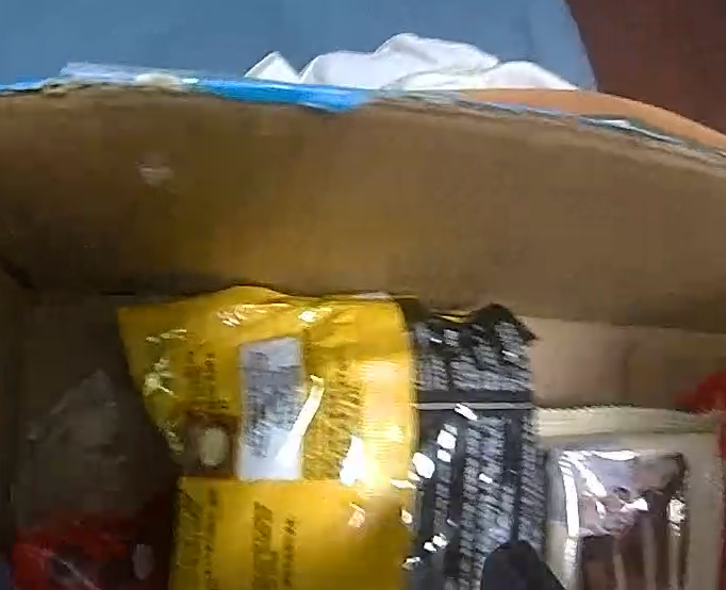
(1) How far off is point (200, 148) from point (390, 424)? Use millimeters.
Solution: I get 77 millimeters.
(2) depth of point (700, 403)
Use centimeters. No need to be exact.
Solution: Around 21 centimeters.
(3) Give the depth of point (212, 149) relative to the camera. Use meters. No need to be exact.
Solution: It's roughly 0.10 meters from the lens.
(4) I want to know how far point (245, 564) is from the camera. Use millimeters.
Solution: 135 millimeters.
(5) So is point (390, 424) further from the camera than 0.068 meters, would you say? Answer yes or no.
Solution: yes
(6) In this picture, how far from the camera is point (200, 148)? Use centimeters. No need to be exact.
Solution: It's about 10 centimeters away.
